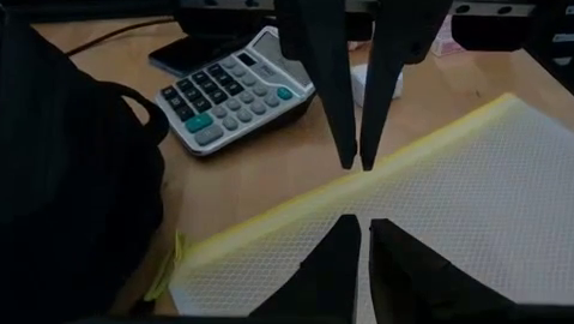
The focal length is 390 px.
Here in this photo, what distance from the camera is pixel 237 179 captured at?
1.036ft

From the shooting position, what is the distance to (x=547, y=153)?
12.28 inches

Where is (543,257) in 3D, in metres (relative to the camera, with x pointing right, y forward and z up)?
(0.168, 0.239, -0.063)

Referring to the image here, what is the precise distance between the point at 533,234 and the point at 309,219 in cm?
15.6

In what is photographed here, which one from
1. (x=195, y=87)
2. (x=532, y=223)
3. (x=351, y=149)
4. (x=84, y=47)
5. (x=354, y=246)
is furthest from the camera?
(x=84, y=47)

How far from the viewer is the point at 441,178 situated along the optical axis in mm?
300

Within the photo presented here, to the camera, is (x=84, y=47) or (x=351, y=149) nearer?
(x=351, y=149)

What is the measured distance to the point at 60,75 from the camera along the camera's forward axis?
0.218 m

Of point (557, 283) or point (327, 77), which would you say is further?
point (557, 283)

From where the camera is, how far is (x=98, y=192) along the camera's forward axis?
0.214 m

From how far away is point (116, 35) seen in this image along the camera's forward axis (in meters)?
0.532

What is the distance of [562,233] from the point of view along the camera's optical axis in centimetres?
25.2

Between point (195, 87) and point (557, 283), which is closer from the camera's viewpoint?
point (557, 283)

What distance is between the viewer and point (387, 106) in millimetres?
158

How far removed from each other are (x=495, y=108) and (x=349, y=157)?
274 millimetres

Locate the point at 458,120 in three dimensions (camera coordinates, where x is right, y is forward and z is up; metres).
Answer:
(0.161, 0.353, 0.039)

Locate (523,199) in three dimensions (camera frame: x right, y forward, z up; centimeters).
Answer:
(17.7, 27.6, -2.8)

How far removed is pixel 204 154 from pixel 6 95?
0.153m

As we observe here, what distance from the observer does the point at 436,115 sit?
36.0 centimetres

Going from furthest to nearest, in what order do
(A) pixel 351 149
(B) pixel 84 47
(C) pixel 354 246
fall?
(B) pixel 84 47 → (A) pixel 351 149 → (C) pixel 354 246

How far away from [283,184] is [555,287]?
19.7 cm

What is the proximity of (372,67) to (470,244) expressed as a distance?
159 mm

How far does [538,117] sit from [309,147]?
22.2cm
